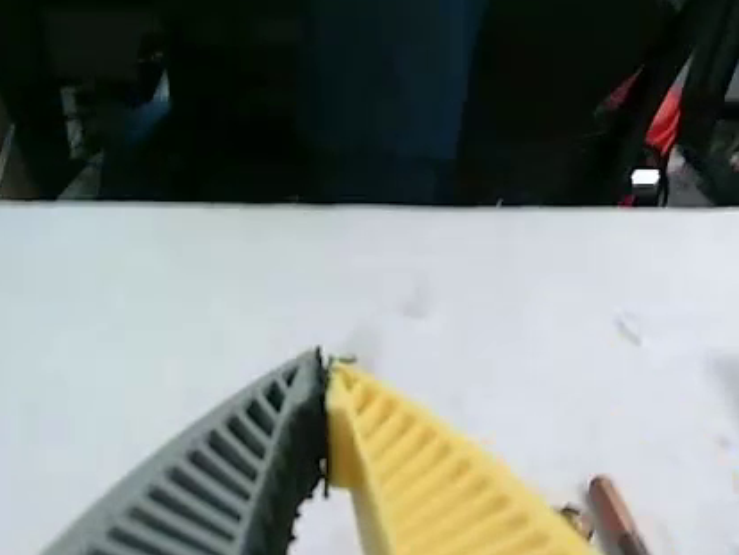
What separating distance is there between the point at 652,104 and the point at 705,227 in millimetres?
225

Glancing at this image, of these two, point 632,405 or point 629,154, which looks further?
point 629,154

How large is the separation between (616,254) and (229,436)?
391 millimetres

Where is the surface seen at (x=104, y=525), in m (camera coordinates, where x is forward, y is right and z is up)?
(0.091, -0.029, -0.027)

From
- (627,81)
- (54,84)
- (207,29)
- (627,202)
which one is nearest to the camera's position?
(207,29)

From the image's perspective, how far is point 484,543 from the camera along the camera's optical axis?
93mm

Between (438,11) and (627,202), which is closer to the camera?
(438,11)

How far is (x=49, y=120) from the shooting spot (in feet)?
4.34

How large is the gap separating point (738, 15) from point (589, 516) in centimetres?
167.8

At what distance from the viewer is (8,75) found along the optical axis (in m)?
1.25

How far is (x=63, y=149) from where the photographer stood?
1.36 meters

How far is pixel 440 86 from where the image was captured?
0.48m

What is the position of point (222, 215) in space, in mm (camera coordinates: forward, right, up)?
(466, -85, 36)

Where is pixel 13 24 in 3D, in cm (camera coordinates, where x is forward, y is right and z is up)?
(122.5, -54.1, 38.5)

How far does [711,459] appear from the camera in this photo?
0.34m

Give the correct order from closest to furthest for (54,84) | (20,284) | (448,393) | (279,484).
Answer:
(279,484) → (448,393) → (20,284) → (54,84)

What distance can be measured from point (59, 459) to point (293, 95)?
281 millimetres

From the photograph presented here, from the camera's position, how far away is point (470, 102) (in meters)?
0.64

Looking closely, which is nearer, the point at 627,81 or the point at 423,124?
the point at 423,124

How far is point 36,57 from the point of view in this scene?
1.27m

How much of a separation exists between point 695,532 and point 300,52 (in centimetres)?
33.3

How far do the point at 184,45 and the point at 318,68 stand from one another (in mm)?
138

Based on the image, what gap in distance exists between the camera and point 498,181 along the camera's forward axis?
0.72 m
